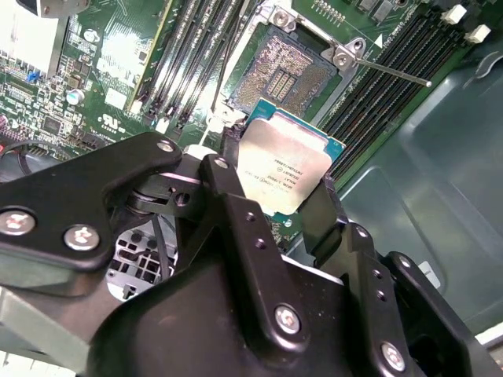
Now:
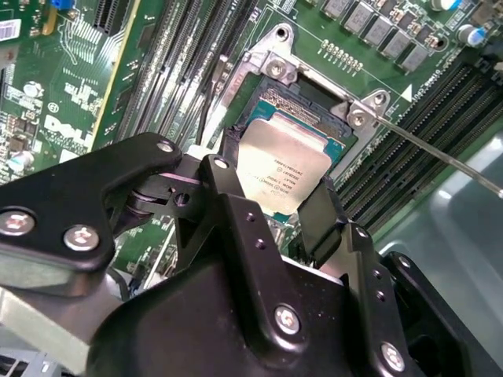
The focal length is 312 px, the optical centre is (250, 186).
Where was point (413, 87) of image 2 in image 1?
[383, 36]
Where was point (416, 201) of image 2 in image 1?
[388, 133]
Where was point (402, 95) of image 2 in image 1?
[375, 42]
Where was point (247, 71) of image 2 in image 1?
[258, 21]
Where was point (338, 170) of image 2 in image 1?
[326, 105]
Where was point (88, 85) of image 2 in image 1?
[134, 32]
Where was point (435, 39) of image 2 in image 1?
out of view
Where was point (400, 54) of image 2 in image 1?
[372, 8]
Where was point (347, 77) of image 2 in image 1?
[333, 27]
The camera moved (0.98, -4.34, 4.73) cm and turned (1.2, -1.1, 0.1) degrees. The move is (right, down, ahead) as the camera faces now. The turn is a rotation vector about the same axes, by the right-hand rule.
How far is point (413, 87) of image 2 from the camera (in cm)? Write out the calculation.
Match in image 1: (383, 36)
Lens distortion: small
Corrected for the turn = (383, 36) rotated by (-1.2, 1.1, -0.1) degrees = (389, 43)
Shift in y = 43 - 87 = -44 px
Pixels from centre = 43 - 186 = -143 px
Depth = (focal length * move down - pixels from centre * move ahead) / shift = (312 * (-4.34) - (-143) * 4.73) / (-44) = (-1354.08 - (-676.39)) / (-44) = -677.69 / (-44) = 15.4 cm
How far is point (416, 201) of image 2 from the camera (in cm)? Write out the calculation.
Match in image 1: (388, 133)
Lens distortion: small
Corrected for the turn = (388, 133) rotated by (-1.2, 1.1, -0.1) degrees = (395, 139)
Shift in y = 139 - 201 = -62 px
Pixels from centre = 139 - 186 = -47 px
Depth = (focal length * move down - pixels from centre * move ahead) / shift = (312 * (-4.34) - (-47) * 4.73) / (-62) = (-1354.08 - (-222.31)) / (-62) = -1131.77 / (-62) = 18.3 cm
